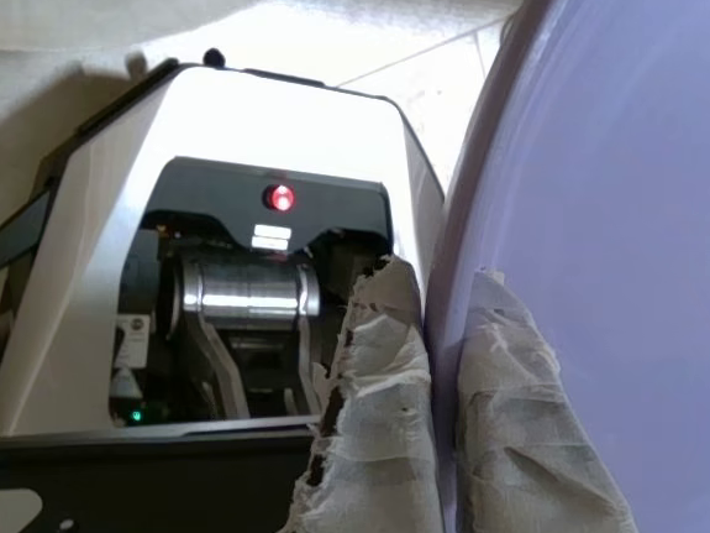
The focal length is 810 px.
I'm trying to tell which is farther from the camera, the spot at pixel 16,126 or the spot at pixel 627,296.
A: the spot at pixel 16,126
B: the spot at pixel 627,296
Answer:
A
Where along the depth axis is the spot at pixel 415,217, counting from the camera?
A: 177.5 centimetres
B: 93.3 centimetres
Answer:
B
What's the camera depth reading for the spot at pixel 432,88?
A: 116.0 centimetres
B: 72.4 centimetres
Answer:
A
What distance separates the spot at pixel 432,88 from the spot at pixel 415,217?
A: 44.4 centimetres
B: 30.1 centimetres
C: 20.4 centimetres
D: 13.9 centimetres
Answer:
B
Length of the straight line joining the spot at pixel 16,126 and the spot at pixel 627,296?
A: 91.4 centimetres
B: 44.2 centimetres
Answer:
A
What's the camera depth reading for the spot at pixel 214,94?
A: 151.7 centimetres
B: 42.3 centimetres
C: 80.1 centimetres
D: 22.3 centimetres
Answer:
C
If I'm looking through this camera, how far away is the spot at pixel 662,249?
A: 16.7 centimetres
B: 7.9 centimetres
C: 3.8 centimetres
D: 1.8 centimetres
Answer:
A
